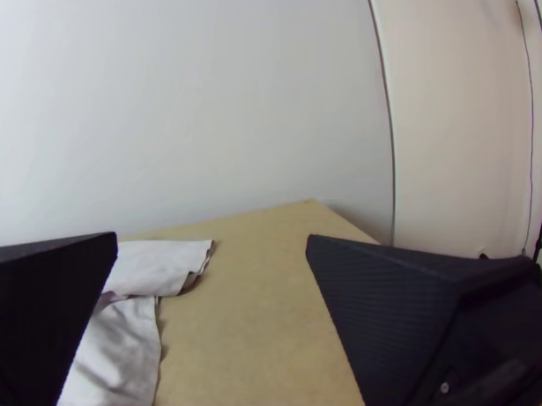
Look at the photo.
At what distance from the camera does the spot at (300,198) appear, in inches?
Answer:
26.4 in
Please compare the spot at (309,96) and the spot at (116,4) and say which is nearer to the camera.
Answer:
The spot at (116,4)
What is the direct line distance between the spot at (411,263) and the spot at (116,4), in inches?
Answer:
24.6 in
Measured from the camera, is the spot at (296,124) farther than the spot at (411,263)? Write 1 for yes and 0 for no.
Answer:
1
